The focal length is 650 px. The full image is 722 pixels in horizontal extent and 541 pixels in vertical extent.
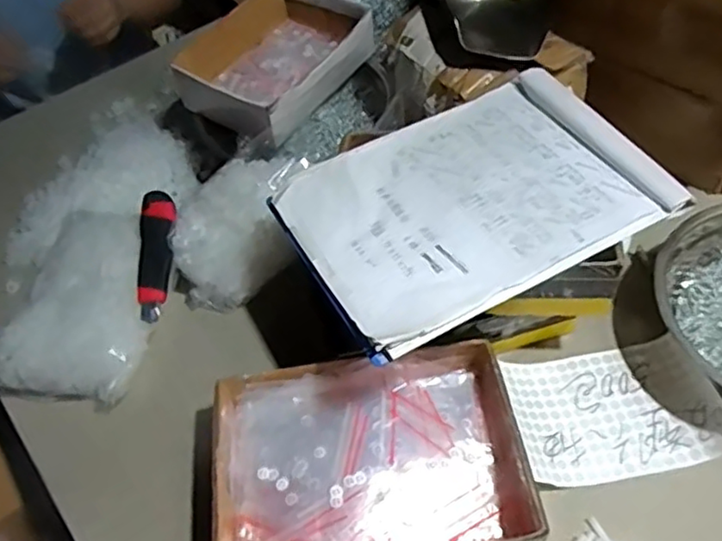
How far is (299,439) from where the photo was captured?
0.56 meters

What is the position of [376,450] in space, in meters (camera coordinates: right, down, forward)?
(0.013, 0.151, 0.545)

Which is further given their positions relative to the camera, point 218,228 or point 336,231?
point 218,228

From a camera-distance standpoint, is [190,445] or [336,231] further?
[190,445]

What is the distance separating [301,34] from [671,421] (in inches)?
25.72

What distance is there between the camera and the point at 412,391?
58.5 cm

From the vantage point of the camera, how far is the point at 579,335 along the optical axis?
659 millimetres

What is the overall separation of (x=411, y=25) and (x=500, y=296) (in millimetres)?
383

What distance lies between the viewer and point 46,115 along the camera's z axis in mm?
825

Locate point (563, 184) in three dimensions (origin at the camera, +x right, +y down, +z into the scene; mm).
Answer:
(176, -75, 570)

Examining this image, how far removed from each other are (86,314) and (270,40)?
44.3 cm

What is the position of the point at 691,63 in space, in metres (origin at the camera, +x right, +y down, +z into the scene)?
(0.352, -0.221, 0.696)

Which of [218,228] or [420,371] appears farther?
[218,228]

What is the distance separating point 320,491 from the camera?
526 mm

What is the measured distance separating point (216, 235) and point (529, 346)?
0.35m

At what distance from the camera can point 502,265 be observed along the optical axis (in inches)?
20.45

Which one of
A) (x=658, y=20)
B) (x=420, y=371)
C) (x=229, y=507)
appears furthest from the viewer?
(x=658, y=20)

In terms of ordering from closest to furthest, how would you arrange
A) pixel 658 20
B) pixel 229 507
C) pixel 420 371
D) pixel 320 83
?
pixel 229 507 < pixel 420 371 < pixel 658 20 < pixel 320 83

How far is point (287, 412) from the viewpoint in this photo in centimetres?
59.0

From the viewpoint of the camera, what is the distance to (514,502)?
534mm

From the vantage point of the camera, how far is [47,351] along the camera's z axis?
66.0cm

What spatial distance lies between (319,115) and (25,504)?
0.59 m

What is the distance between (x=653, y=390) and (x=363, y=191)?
332 millimetres
